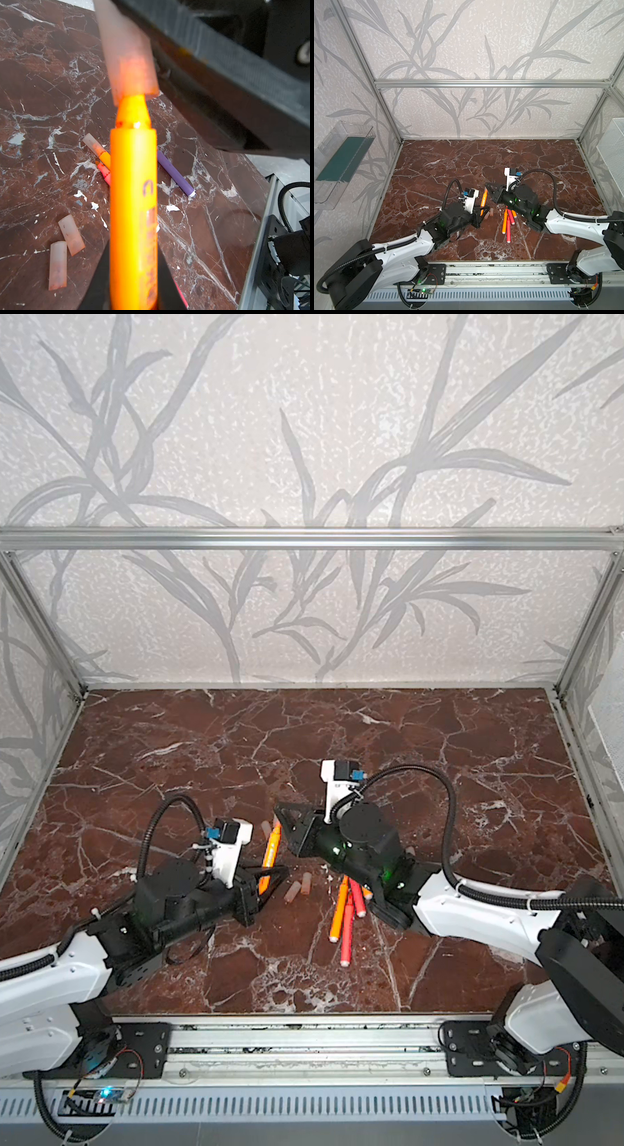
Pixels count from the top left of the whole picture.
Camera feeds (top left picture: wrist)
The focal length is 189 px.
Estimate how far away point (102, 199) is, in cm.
25.1
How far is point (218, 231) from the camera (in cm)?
33.2
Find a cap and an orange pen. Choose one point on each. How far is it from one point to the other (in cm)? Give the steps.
Cap: at (128, 61), depth: about 6.2 cm
Orange pen: at (132, 206), depth: about 5.7 cm
Difference across the image: about 4.3 cm
Depth difference = 6.2 - 5.7 = 0.5 cm
Total distance = sqrt(difference across the image^2 + depth difference^2) = sqrt(4.3^2 + 0.5^2) = 4.3 cm
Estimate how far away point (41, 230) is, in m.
0.195
